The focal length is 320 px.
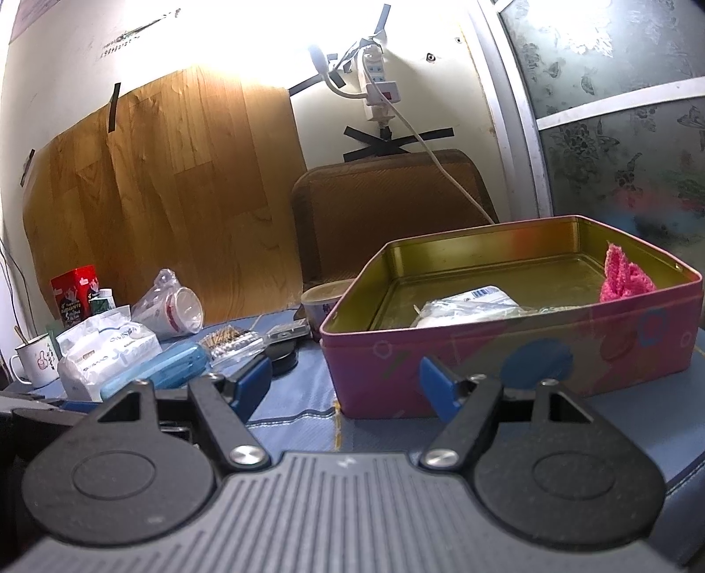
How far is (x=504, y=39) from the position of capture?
46.5 centimetres

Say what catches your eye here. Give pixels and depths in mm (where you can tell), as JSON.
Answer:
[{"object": "pink fluffy cloth", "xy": [625, 275], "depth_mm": 181}, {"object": "blue case", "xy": [153, 374]}, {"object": "pink tin box", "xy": [506, 352], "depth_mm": 177}, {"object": "clear plastic packet", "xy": [467, 306]}]

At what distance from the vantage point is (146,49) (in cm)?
50.3

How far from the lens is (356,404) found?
0.222 meters

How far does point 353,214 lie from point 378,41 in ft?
1.257

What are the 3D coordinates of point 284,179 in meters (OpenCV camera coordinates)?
(-0.110, -0.194, 0.594)

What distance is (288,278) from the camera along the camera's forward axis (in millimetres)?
631

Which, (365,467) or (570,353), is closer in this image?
(365,467)

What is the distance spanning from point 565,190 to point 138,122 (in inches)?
34.11

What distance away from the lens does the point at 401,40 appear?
1.794ft

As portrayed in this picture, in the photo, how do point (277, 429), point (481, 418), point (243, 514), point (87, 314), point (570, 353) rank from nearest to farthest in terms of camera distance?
point (243, 514) < point (481, 418) < point (570, 353) < point (277, 429) < point (87, 314)

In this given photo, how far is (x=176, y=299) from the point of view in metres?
0.534

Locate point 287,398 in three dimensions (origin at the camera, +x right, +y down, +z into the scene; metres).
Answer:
(-0.048, 0.100, 0.270)

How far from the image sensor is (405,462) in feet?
0.181

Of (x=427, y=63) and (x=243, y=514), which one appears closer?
(x=243, y=514)

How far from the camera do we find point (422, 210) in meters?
0.563

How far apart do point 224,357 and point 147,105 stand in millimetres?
566

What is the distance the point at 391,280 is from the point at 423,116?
0.360 m
